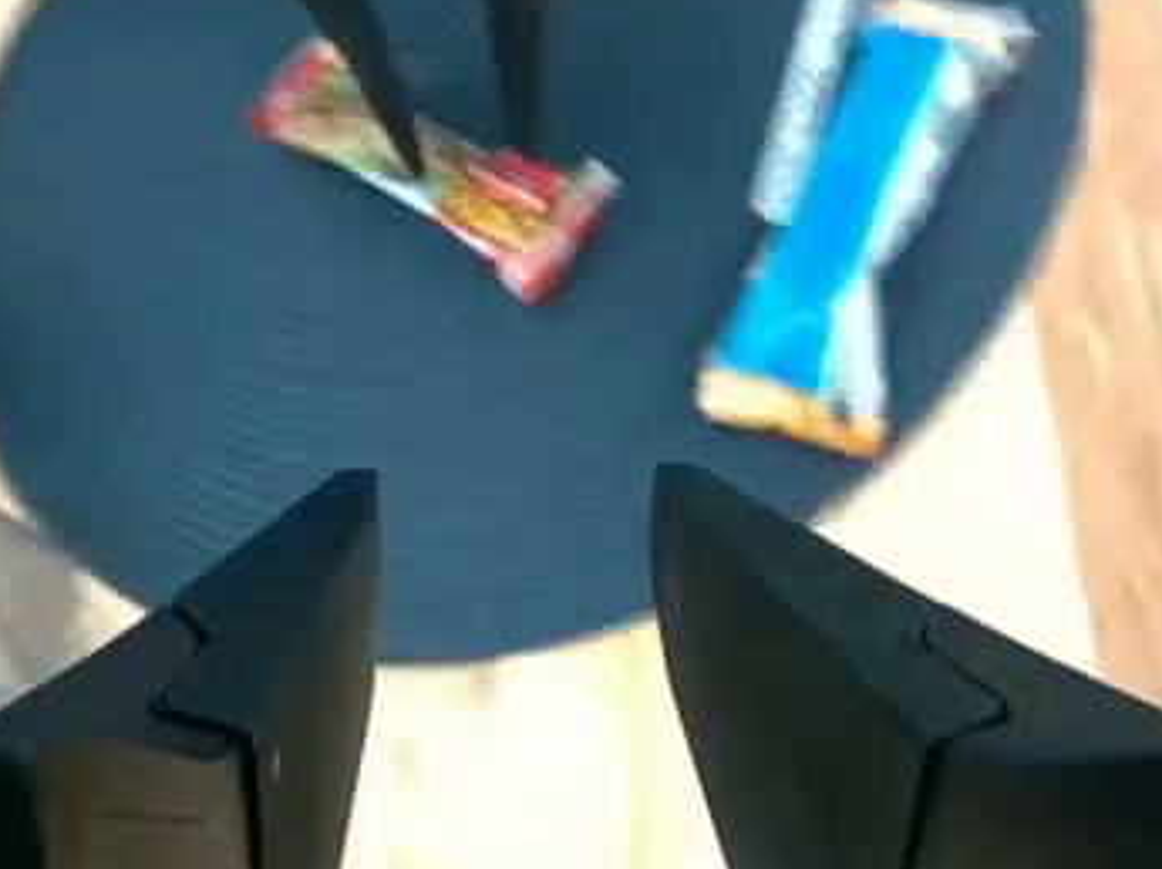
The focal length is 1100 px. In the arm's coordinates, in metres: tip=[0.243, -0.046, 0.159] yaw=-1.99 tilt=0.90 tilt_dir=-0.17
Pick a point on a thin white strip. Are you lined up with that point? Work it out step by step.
Thin white strip: at (810, 52)
Where the gripper would land if lowered vertically: (689, 757)
Offset right in the image ≈ 0.058 m
Offset up in the image ≈ 0.188 m
Image right, in the arm's axes = (cos(yaw), sin(yaw)) = (cos(-1.99), sin(-1.99)) = (-0.407, -0.913)
Image up, in the arm's axes = (-sin(yaw), cos(yaw)) = (0.913, -0.407)
Move = offset right × image right + offset up × image up = 0.058 × (-0.407, -0.913) + 0.188 × (0.913, -0.407) = (0.148, -0.129) m
Target = tip + move = (0.243, -0.046) + (0.148, -0.129) = (0.391, -0.175) m
Length of the move = √(0.148² + (-0.129)²) = 0.196 m
Lined up (within 0.02 m)? 0.196 ≥ 0.02, so no
